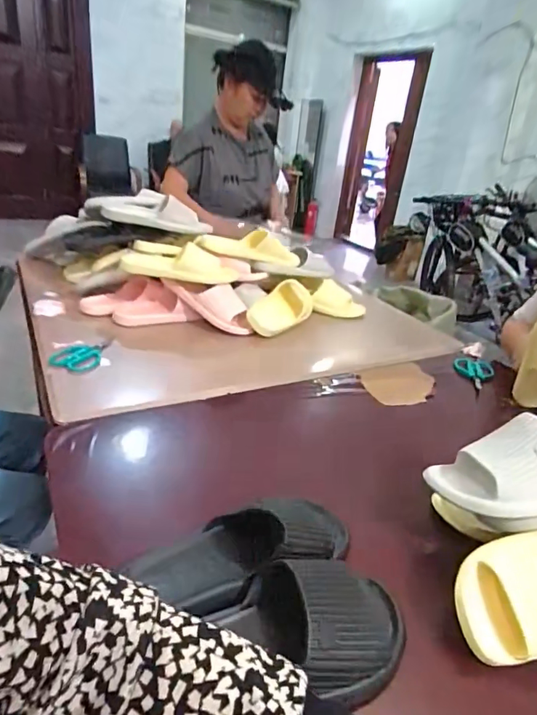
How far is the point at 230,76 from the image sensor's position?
1527mm

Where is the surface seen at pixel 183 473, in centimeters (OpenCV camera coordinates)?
(-14.2, 19.5, 75.9)

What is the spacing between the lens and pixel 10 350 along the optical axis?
224.0 cm

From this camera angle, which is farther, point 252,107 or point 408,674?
point 252,107

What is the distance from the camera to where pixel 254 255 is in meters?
1.191

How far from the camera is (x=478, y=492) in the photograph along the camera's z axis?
1.675 feet

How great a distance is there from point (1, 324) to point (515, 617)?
7.769 feet

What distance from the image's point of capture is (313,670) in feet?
1.191

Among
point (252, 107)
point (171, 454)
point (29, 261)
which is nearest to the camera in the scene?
point (171, 454)

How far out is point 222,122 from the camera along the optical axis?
68.21 inches

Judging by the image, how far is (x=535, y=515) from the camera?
19.23 inches

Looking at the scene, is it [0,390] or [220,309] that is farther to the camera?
[0,390]

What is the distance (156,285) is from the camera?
3.735ft

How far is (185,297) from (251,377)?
0.845ft

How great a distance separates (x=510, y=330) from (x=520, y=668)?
2.980ft

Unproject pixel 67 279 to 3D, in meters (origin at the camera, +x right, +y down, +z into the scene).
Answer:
(-0.551, -0.214, 1.240)

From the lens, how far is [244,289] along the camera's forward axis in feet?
3.730

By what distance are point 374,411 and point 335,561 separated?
1.384ft

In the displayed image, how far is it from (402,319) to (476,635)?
0.901m

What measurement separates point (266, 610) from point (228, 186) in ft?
5.153

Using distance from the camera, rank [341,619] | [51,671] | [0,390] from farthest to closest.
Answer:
1. [0,390]
2. [341,619]
3. [51,671]

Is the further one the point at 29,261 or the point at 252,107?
the point at 252,107

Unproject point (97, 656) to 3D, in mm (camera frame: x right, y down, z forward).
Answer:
(-101, 178, 268)
